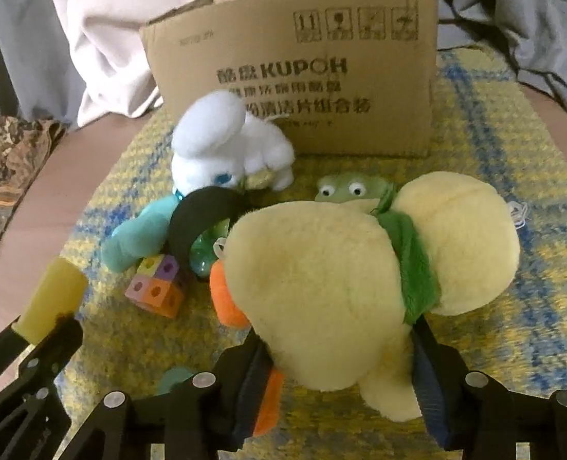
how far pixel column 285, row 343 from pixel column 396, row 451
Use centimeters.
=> 9.8 centimeters
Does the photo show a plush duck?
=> Yes
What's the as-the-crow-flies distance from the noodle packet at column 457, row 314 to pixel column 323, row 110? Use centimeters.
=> There isn't a noodle packet in this view.
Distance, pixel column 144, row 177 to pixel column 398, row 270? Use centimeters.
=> 31.6 centimeters
